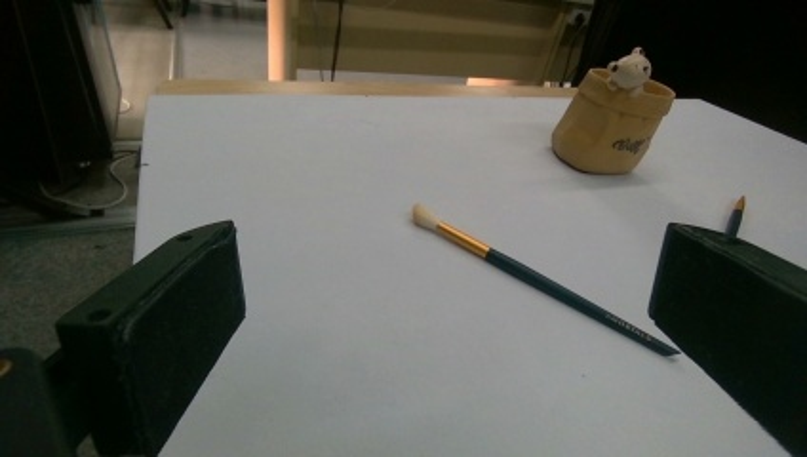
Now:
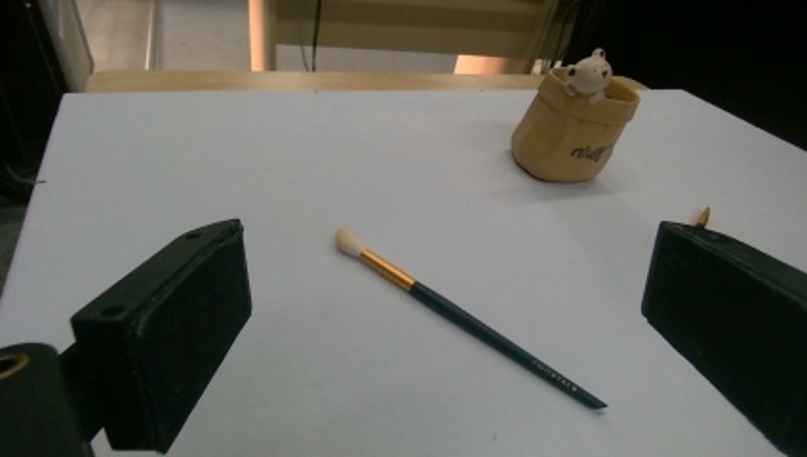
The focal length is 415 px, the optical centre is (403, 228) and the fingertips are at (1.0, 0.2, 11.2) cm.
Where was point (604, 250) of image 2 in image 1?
[652, 230]
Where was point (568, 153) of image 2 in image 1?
[609, 145]
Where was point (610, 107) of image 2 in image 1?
[648, 101]
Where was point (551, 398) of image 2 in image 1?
[626, 348]
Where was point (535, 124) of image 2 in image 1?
[577, 120]
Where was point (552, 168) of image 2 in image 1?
[594, 160]
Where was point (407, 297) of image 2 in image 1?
[483, 263]
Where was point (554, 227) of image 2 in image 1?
[603, 211]
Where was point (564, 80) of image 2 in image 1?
[605, 77]
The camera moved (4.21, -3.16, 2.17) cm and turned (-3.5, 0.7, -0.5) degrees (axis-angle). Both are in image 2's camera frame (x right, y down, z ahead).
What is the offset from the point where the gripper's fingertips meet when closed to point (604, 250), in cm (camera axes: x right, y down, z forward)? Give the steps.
In image 1: (652, 230)
Lens distortion: small
With the camera's turn undone = (652, 230) rotated by (3.5, -0.7, 0.5) degrees = (646, 207)
Parallax in y = 207 - 250 = -43 px
Pixels from centre = 207 - 228 = -21 px
Depth = (focal length * move down - pixels from centre * move ahead) / parallax = (415 * (-3.16) - (-21) * 2.17) / (-43) = (-1311.4 - (-45.57)) / (-43) = -1265.83 / (-43) = 29.4 cm
Right of the camera = (x - centre x) * depth / focal length = (604 - 403) * 29.4 / 415 = 14.2 cm
Down from the camera = (y - centre y) * depth / focal length = (250 - 228) * 29.4 / 415 = 1.6 cm
From the fingertips = (right, down, depth) - fingertips = (14.2, 1.6, 29.4) - (1.0, 0.2, 11.2) = (13.2, 1.4, 18.2) cm
If I closed now, would that point be between the fingertips? no
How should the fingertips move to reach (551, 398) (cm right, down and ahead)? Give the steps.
In image 1: (626, 348)
Lens distortion: small
With the camera's turn undone = (626, 348) rotated by (3.5, -0.7, 0.5) degrees = (615, 322)
Parallax in y = 322 - 398 = -76 px
Pixels from centre = 322 - 228 = 94 px
Depth = (focal length * move down - pixels from centre * move ahead) / parallax = (415 * (-3.16) - 94 * 2.17) / (-76) = (-1311.4 - 203.98) / (-76) = -1515.38 / (-76) = 19.9 cm
Right of the camera = (x - centre x) * depth / focal length = (551 - 403) * 19.9 / 415 = 7.1 cm
Down from the camera = (y - centre y) * depth / focal length = (398 - 228) * 19.9 / 415 = 8.2 cm
From the fingertips = (right, down, depth) - fingertips = (7.1, 8.2, 19.9) - (1.0, 0.2, 11.2) = (6.1, 8.0, 8.7) cm
If I closed now, would that point be between the fingertips? no
